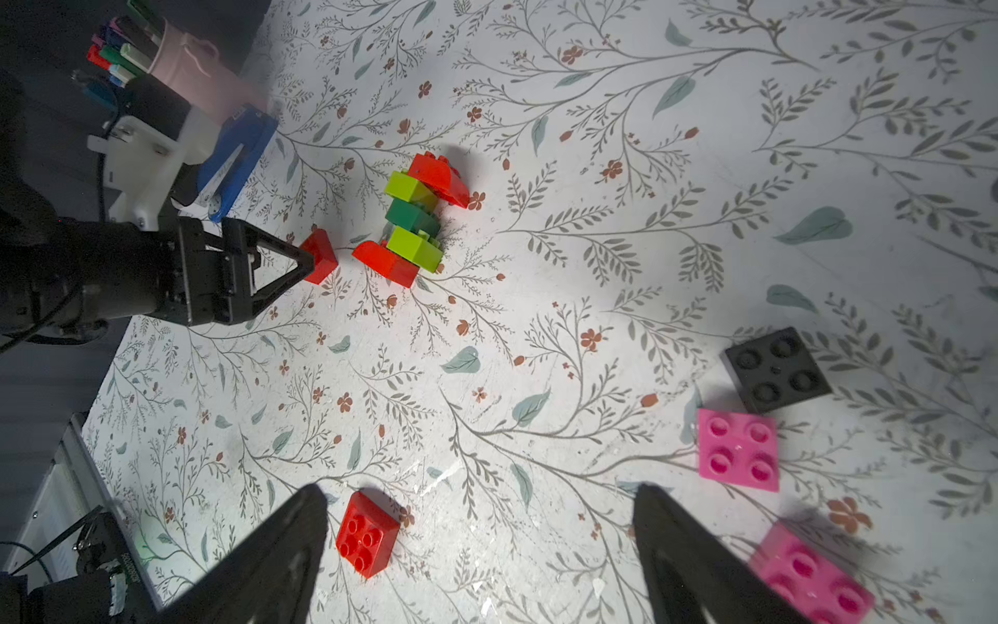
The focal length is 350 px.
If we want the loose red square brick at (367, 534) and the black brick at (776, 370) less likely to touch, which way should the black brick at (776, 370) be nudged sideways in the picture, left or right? right
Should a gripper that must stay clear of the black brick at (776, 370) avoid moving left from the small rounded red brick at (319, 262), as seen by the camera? no
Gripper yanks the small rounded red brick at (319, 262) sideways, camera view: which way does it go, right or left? right
